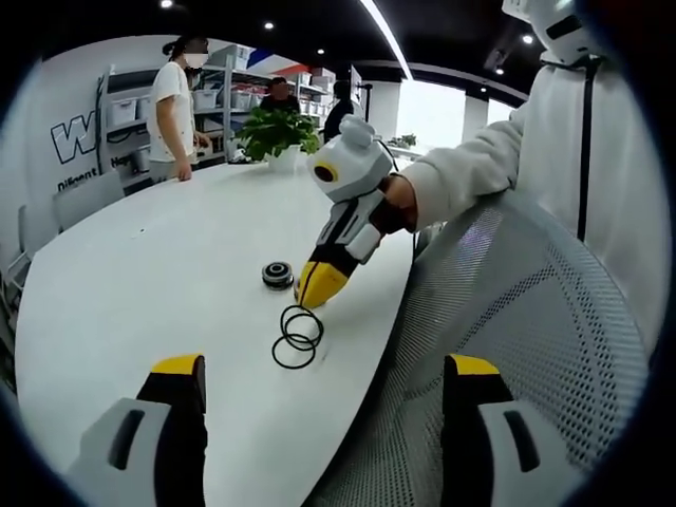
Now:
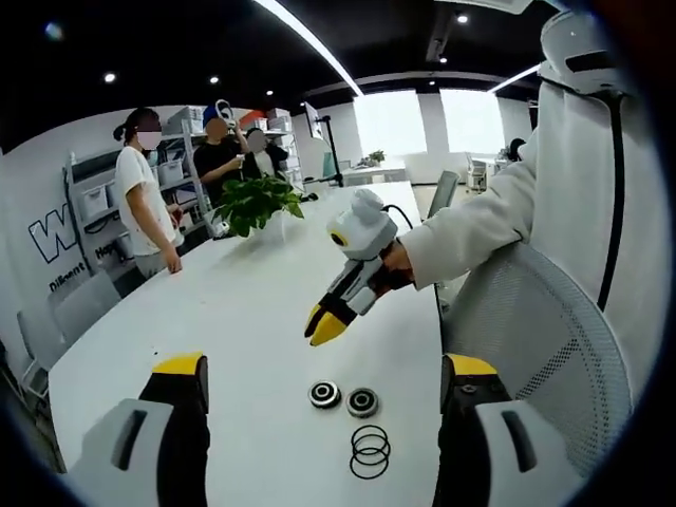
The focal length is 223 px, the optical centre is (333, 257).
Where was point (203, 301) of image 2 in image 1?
[201, 202]
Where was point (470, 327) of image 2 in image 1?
[442, 265]
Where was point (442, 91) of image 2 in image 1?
[490, 100]
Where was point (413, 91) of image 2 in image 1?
[463, 91]
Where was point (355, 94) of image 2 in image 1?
[405, 76]
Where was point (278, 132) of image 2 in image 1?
[319, 90]
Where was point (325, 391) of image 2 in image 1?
[280, 268]
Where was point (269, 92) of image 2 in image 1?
[321, 51]
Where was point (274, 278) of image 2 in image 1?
[272, 195]
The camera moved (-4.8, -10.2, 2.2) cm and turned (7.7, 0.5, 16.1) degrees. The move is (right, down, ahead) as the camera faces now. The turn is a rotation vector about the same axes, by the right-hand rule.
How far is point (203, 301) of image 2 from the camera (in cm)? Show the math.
In image 1: (201, 202)
Lens distortion: too large to triangulate
Depth ≈ 56.6 cm
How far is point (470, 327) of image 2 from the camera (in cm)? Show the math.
In image 1: (442, 265)
Lens distortion: too large to triangulate
Depth ≈ 28.3 cm
